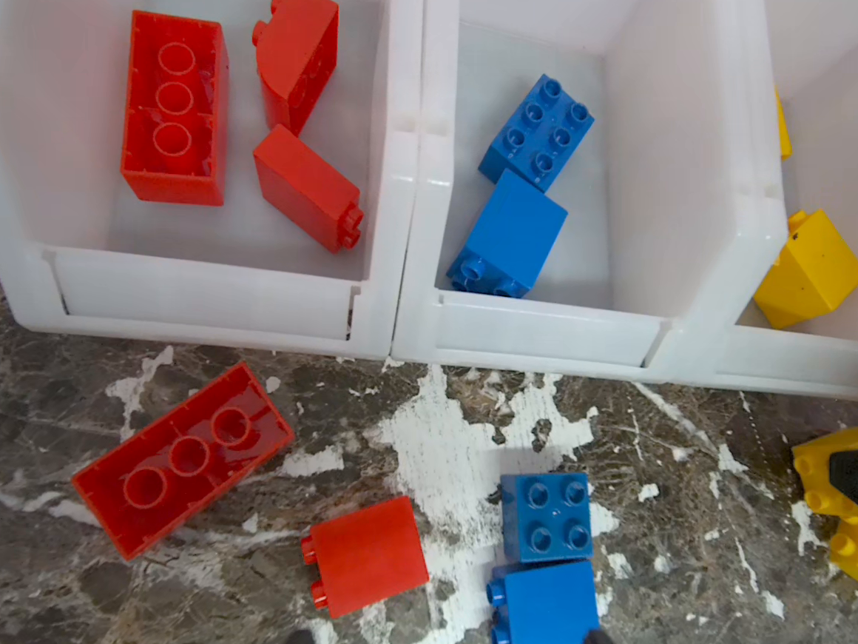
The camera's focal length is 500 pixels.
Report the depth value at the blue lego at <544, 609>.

Somewhere near 19.8 centimetres.

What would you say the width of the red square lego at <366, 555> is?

That'd be about 3.8 centimetres.

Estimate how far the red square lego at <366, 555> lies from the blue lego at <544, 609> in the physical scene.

I get 7.4 centimetres.

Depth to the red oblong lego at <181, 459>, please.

Maybe 17.5 centimetres.

